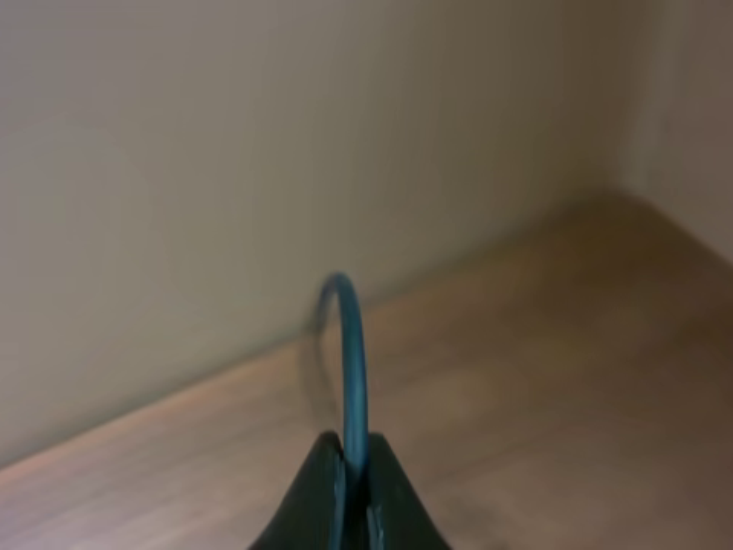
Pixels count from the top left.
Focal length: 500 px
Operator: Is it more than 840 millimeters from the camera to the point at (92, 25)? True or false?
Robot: false
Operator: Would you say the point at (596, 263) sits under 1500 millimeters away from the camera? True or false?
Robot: true
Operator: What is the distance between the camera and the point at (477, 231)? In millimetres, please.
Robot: The distance from the camera to the point at (477, 231) is 655 millimeters.
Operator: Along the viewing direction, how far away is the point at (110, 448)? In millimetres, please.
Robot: In this image, the depth of the point at (110, 448) is roughly 587 millimeters.
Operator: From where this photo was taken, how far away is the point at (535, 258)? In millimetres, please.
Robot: The point at (535, 258) is at a depth of 645 millimeters.
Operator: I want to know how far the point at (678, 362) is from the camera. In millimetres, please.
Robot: By my estimate, the point at (678, 362) is 514 millimeters from the camera.
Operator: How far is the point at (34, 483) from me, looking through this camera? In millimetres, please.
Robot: Looking through the camera, the point at (34, 483) is about 576 millimeters away.
